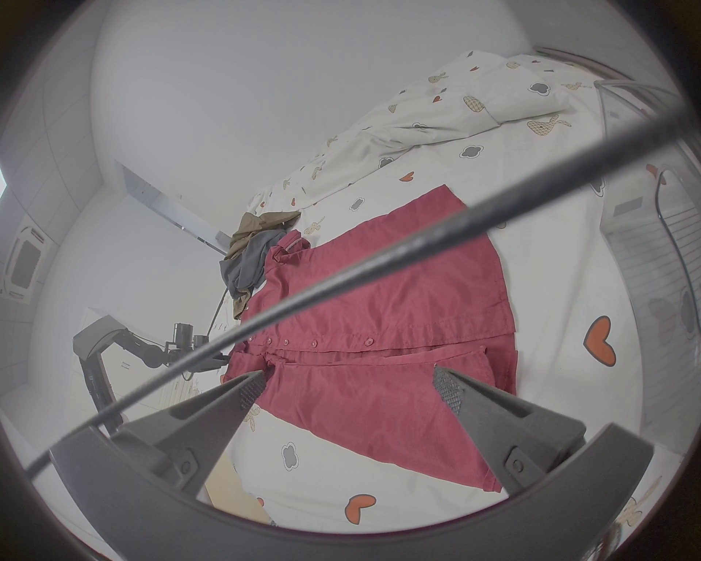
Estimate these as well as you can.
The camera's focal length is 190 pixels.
What is the Euclidean distance between the surface at 474,331 and the surface at 472,161? Reply in plain English.
The 3D distance between the surface at 474,331 and the surface at 472,161 comes to 29 cm.
Next: the surface at 523,262 or the surface at 472,247, which is closer to the camera? Reply in plain English.
Measured from the camera, the closer of the surface at 523,262 and the surface at 472,247 is the surface at 523,262.
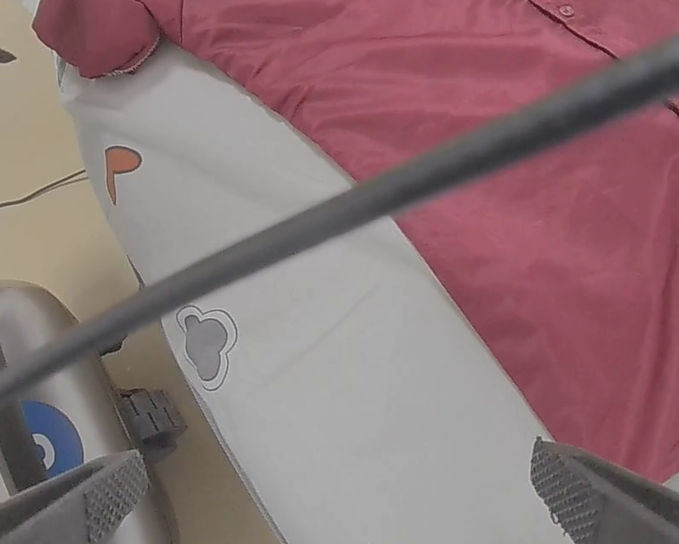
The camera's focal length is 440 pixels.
What is the Euclidean distance between the surface at 469,1 and the surface at 101,1? Reply in plain English.
The 3D distance between the surface at 469,1 and the surface at 101,1 comes to 27 cm.
Next: the surface at 469,1 or the surface at 487,402, which is closer to the camera? Reply in plain English.
Measured from the camera, the closer of the surface at 469,1 and the surface at 487,402 is the surface at 487,402.
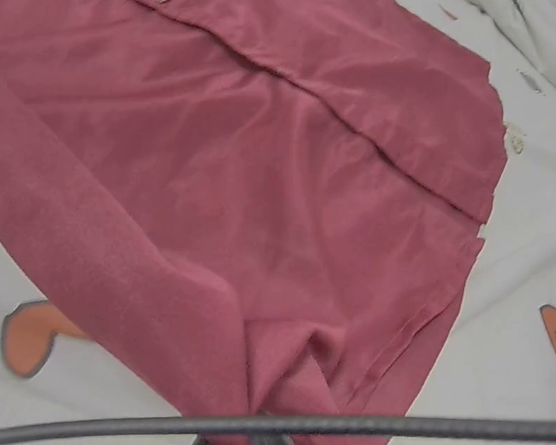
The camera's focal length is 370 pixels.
What is the Euclidean distance between the surface at 7,39 and the surface at 143,78? Reply in plain English.
The 3D distance between the surface at 7,39 and the surface at 143,78 comes to 10 cm.
